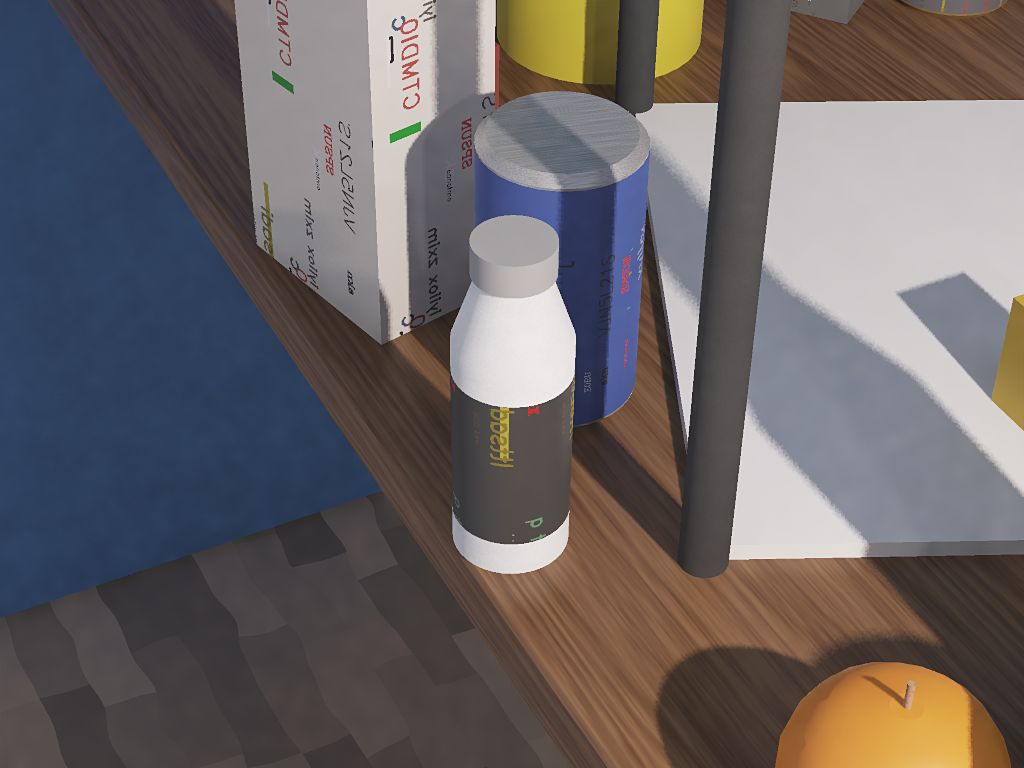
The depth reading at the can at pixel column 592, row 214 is 0.708 meters.
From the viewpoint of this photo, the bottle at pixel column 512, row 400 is 0.661 meters away.
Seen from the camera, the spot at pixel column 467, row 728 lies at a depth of 1.718 meters.
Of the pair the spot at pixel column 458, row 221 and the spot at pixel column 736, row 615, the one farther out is the spot at pixel column 458, row 221.
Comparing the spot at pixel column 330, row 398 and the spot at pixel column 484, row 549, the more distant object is the spot at pixel column 330, row 398.
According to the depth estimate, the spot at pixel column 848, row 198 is 0.894 meters from the camera.
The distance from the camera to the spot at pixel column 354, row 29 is 0.730 meters.
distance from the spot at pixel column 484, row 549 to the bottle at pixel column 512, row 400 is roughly 0.074 meters
